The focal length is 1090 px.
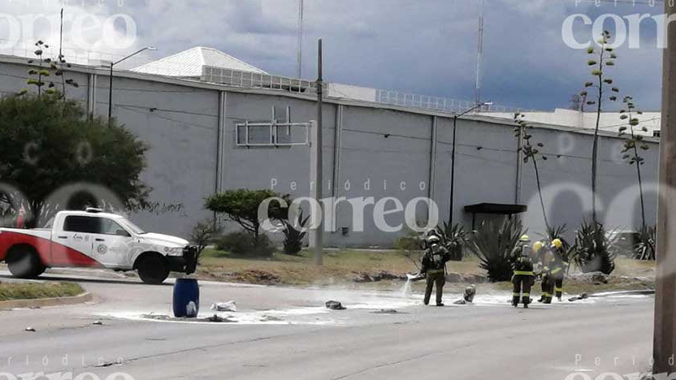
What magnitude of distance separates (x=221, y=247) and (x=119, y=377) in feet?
133

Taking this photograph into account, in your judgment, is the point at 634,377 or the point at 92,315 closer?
the point at 634,377

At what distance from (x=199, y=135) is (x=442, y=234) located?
25.8 metres

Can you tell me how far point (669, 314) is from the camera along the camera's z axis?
12723 mm

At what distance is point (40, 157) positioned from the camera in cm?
4096

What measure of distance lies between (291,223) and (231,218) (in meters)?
3.21

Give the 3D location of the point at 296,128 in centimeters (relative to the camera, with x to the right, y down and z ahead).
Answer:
(-235, -345, 6136)

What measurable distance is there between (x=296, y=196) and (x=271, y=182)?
6.58 ft

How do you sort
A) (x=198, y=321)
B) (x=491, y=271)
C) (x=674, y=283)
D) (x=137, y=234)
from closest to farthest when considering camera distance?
(x=674, y=283) → (x=198, y=321) → (x=137, y=234) → (x=491, y=271)

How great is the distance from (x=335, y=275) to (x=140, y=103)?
30.0m

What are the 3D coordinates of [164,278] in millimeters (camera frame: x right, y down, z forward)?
(-4634, 2355, 29118)

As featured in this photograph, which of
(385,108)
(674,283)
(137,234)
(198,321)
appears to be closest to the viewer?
(674,283)

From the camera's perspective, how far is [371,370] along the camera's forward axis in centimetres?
1328

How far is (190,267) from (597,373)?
1691 cm

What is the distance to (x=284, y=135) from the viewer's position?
47.7 m

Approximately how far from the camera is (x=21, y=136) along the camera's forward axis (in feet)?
134

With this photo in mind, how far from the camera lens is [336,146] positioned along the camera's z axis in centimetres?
6974

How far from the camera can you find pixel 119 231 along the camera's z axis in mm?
28989

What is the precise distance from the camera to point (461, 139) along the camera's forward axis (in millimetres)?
76864

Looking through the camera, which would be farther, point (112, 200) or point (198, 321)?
point (112, 200)

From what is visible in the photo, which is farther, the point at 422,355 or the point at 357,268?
the point at 357,268

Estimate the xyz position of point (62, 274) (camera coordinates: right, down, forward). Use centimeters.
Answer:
(-808, 250, 3207)

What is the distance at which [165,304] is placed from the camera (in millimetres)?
23389
